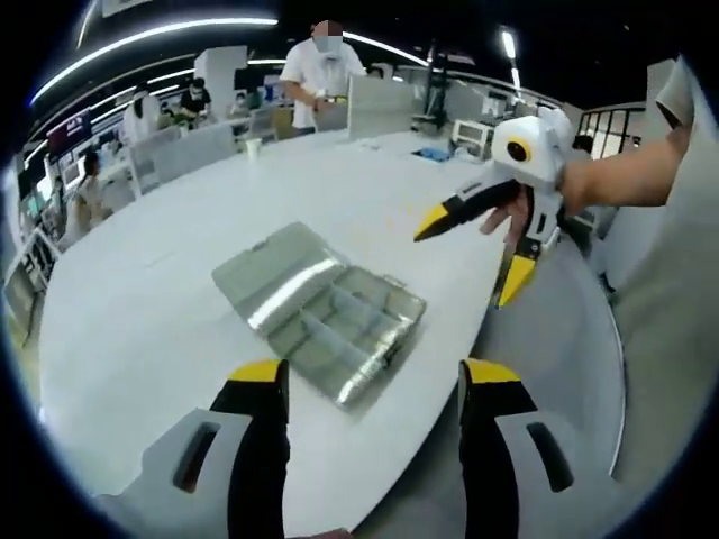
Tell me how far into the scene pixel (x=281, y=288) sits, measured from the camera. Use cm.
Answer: 29.5 cm
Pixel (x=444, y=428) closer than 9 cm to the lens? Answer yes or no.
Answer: no
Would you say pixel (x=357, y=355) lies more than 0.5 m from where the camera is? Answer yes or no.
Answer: no
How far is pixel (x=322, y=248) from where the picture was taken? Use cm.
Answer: 35.0 cm
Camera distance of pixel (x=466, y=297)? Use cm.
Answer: 36.6 cm
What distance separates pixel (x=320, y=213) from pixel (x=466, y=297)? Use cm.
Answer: 36.0 cm
